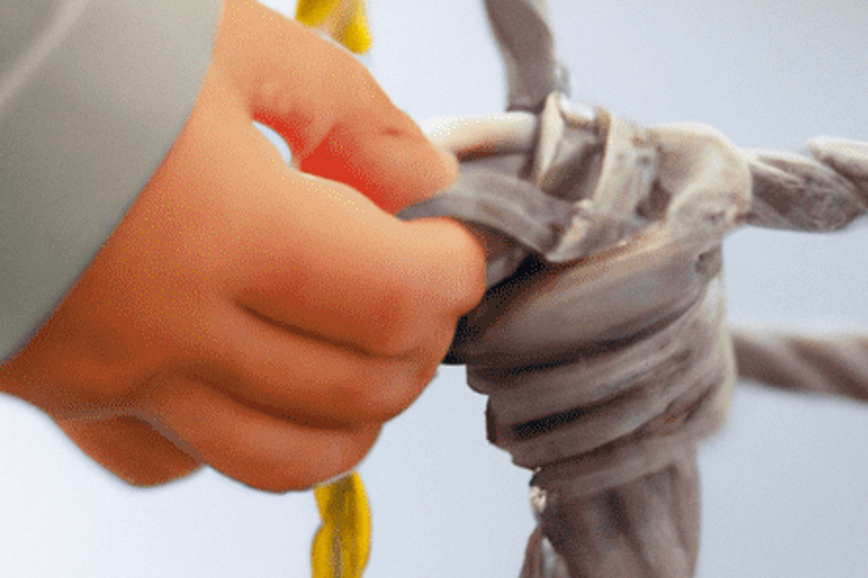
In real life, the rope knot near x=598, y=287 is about 53 mm long.
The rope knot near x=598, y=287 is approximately 37 mm in width.
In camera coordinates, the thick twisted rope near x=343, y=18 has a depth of 477 mm.
